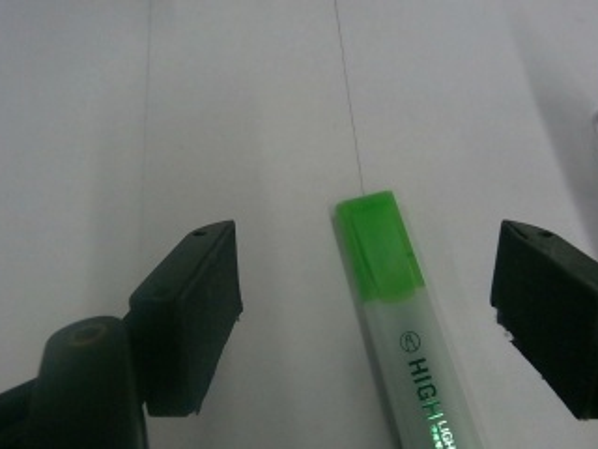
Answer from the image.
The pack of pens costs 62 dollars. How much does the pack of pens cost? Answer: The pack of pens costs 62 dollars.
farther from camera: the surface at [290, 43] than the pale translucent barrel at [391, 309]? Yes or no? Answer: Yes
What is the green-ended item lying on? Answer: It is lying on a plain white surface.
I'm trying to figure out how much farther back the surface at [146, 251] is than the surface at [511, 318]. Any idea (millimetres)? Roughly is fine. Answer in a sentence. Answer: Measured from the camera, the surface at [146, 251] sits behind the surface at [511, 318] by 74 millimetres.
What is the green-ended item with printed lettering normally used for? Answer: It is normally used for marking text in a bright colour.
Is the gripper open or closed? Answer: It is open.
